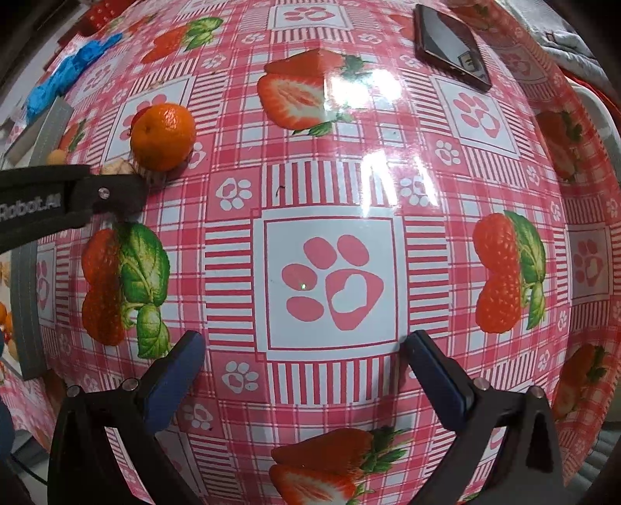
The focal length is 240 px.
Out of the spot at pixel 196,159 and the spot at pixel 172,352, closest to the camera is the spot at pixel 172,352.
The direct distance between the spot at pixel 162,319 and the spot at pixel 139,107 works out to 16.5 centimeters.
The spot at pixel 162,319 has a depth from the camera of 11.2 centimeters.
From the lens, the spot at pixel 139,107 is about 12.4 centimeters away.
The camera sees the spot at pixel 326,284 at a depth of 11.2 centimeters.
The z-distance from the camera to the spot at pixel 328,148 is 11.8 centimeters.
